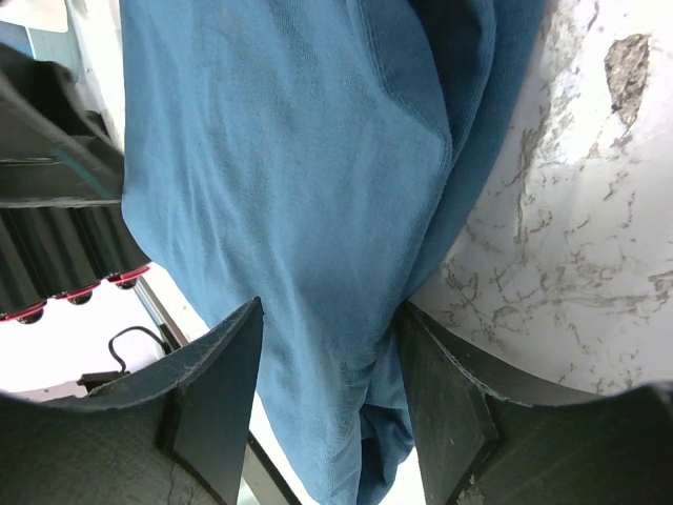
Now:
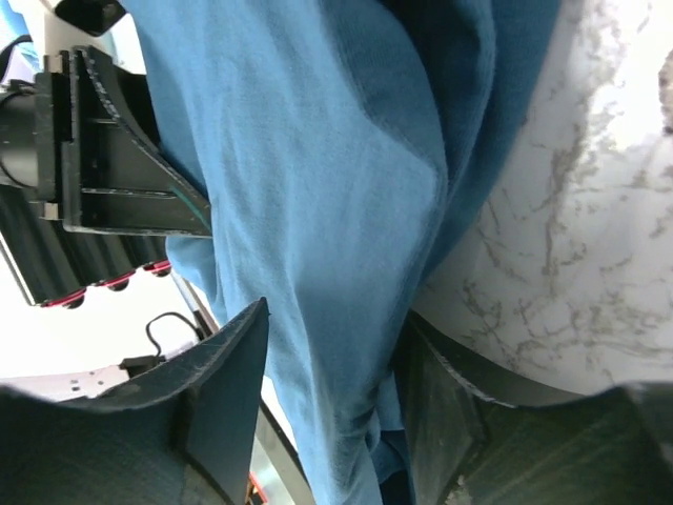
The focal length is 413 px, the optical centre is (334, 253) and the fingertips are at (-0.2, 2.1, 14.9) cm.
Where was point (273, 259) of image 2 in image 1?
[258, 232]
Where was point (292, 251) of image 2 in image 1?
[280, 225]
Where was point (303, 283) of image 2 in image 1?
[293, 254]
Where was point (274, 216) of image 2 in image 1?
[262, 189]
